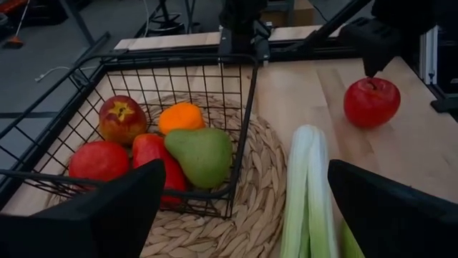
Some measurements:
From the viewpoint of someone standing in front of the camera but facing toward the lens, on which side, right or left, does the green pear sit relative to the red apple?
right

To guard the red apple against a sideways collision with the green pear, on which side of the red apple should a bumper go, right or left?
left

